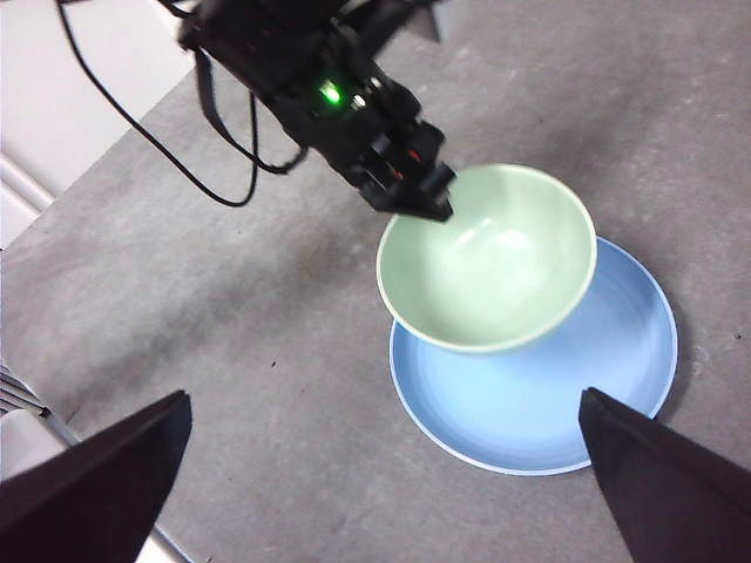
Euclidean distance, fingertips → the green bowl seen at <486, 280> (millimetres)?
272

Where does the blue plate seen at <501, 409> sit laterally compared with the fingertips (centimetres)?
8.4 to the right

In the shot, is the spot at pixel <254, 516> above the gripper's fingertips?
no

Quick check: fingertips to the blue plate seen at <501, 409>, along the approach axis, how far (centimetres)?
21.8

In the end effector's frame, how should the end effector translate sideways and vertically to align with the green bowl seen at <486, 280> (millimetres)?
73 to the right; 67 down

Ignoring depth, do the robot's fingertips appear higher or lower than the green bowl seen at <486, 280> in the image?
lower

